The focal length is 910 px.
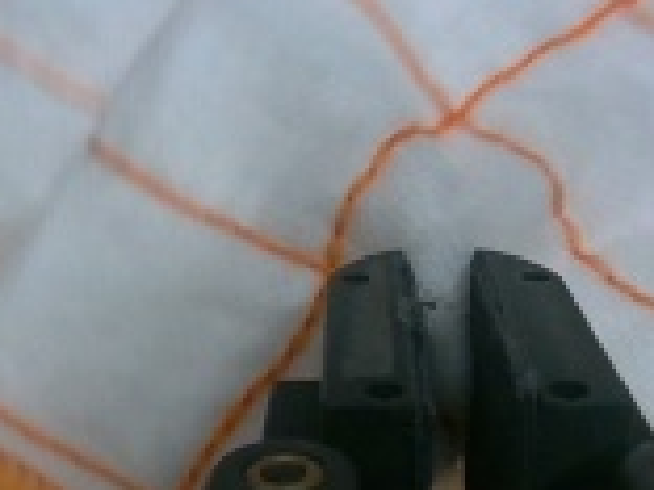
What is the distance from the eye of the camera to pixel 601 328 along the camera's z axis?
0.377ft

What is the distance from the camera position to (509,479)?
7.7 centimetres

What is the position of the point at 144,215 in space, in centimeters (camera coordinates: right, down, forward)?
(-2.6, -0.4, 13.0)

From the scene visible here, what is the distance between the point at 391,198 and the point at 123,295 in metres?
0.039

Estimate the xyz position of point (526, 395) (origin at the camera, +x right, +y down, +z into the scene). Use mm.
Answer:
(17, 13, 76)

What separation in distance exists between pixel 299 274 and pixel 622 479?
6.2 cm

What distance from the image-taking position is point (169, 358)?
117 millimetres

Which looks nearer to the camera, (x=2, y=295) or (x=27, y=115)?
(x=2, y=295)

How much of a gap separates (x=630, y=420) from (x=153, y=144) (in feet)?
0.283

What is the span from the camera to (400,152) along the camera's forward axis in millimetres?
133

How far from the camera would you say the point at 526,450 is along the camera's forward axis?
0.074 metres

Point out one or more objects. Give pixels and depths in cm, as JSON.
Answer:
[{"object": "cloth", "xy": [635, 69], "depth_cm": 15.2}]

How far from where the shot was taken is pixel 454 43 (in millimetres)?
152

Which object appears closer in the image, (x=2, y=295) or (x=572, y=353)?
(x=572, y=353)

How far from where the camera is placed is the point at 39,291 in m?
0.122

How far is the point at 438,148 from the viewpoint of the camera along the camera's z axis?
0.440 ft

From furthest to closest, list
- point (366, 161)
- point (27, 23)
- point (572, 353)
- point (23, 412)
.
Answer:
point (27, 23) → point (366, 161) → point (23, 412) → point (572, 353)
